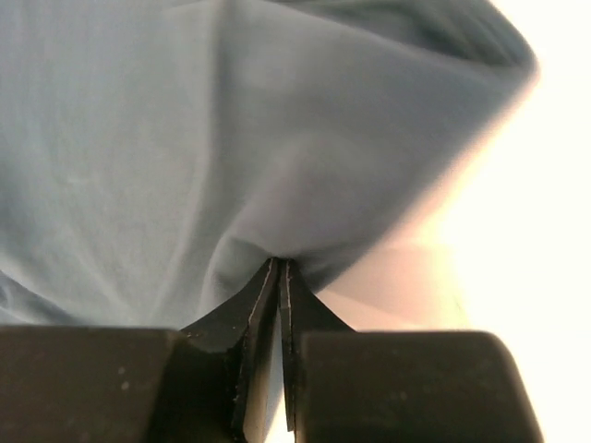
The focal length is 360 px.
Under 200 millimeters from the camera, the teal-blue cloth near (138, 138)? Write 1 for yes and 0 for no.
1
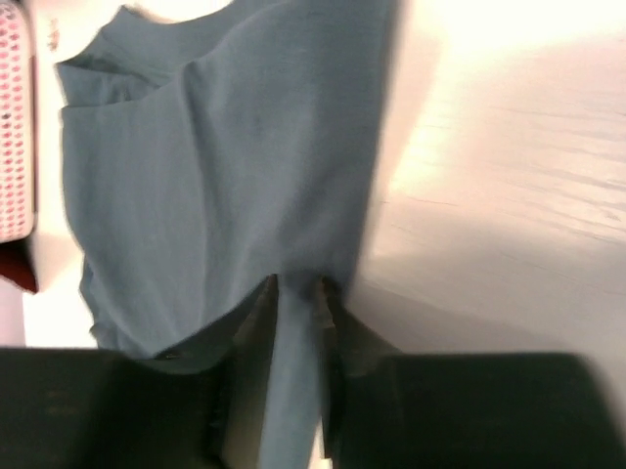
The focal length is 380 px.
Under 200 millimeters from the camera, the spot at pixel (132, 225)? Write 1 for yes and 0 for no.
0
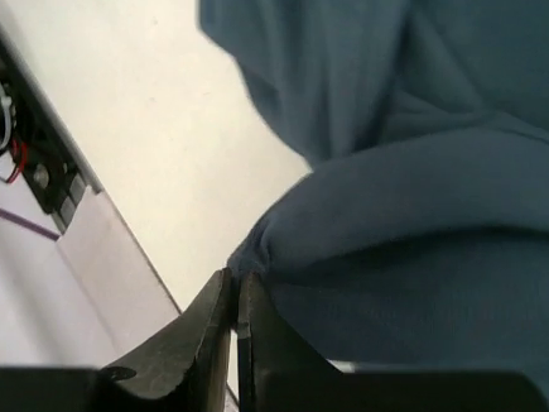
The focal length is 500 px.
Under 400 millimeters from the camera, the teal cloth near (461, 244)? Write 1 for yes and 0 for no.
1
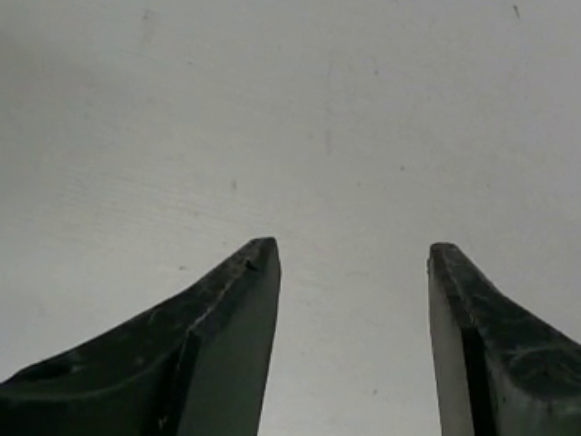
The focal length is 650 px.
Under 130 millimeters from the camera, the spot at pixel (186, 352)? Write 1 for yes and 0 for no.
1
